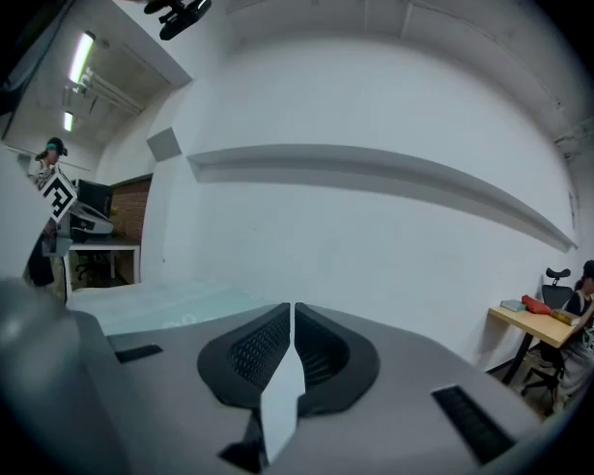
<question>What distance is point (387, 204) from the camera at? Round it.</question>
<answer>67 centimetres.</answer>
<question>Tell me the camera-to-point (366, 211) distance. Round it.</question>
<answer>70 centimetres.</answer>
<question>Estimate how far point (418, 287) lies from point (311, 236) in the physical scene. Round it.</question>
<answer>65 centimetres.</answer>
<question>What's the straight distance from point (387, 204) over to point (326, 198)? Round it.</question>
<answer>32 centimetres.</answer>
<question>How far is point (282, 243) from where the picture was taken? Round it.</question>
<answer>79 centimetres.</answer>
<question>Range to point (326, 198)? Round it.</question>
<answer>74 centimetres.</answer>
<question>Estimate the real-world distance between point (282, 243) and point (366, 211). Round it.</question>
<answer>47 centimetres.</answer>
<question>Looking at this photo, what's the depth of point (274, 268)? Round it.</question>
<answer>80 centimetres.</answer>
